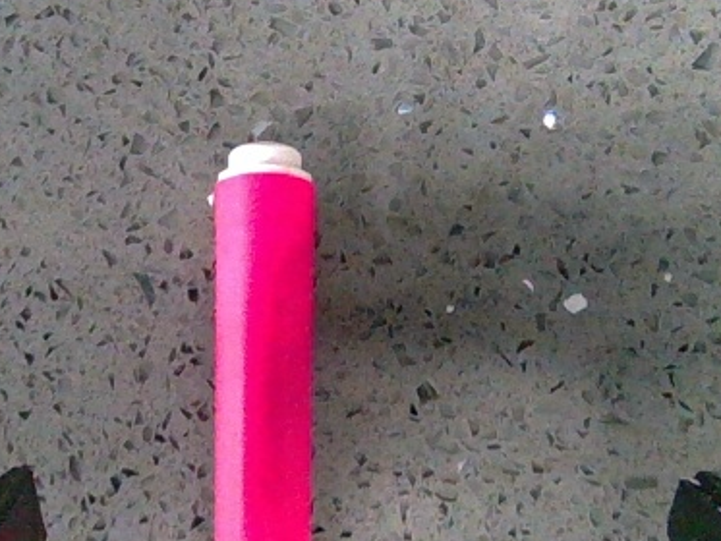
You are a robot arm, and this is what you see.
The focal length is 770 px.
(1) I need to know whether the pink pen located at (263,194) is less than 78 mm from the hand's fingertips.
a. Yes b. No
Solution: a
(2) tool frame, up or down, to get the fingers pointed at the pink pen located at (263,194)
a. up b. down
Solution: a
